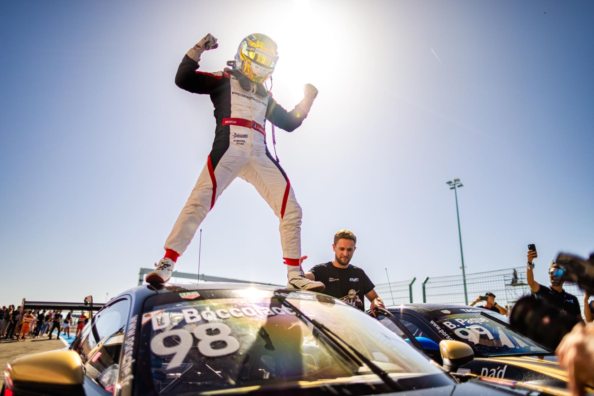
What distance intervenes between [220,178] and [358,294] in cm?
233

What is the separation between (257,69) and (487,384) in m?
3.17

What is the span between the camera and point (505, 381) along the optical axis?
1.64 metres

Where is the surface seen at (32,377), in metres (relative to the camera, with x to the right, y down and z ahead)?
(-0.83, 0.56, 1.20)

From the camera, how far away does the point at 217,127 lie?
3.56 m

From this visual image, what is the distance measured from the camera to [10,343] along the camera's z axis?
41.9 ft

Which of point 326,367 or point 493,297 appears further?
point 493,297

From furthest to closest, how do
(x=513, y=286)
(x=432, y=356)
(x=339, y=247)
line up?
(x=513, y=286)
(x=339, y=247)
(x=432, y=356)

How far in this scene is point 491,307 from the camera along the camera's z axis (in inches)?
307

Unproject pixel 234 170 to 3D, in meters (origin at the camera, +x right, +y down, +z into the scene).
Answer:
(-0.55, -0.24, 3.35)

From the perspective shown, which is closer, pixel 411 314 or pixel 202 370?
pixel 202 370

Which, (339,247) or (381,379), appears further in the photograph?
(339,247)

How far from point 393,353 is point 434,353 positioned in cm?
141

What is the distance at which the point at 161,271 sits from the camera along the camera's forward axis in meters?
2.57

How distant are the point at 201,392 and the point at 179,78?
2968mm

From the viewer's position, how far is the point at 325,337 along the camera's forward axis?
173 centimetres

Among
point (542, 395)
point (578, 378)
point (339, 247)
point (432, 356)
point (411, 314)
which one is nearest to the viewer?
point (578, 378)

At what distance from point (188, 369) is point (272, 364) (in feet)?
1.33

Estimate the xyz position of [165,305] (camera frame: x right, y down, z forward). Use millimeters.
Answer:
(-577, 472, 1682)

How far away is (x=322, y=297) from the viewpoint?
219 cm

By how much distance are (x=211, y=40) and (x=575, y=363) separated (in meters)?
3.37

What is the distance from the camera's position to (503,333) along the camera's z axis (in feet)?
11.3

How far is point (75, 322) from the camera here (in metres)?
25.2
